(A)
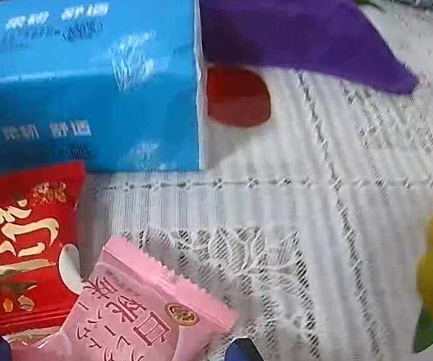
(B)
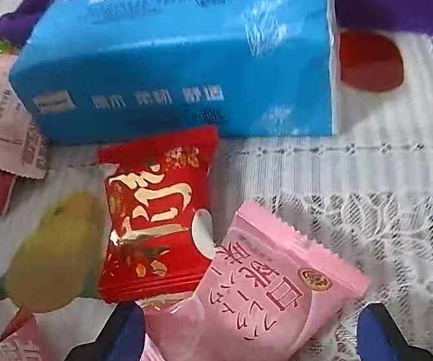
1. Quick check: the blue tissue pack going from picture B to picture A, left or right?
Left.
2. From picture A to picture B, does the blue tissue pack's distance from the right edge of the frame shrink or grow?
Shrink.
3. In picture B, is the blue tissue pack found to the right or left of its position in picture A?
Right.
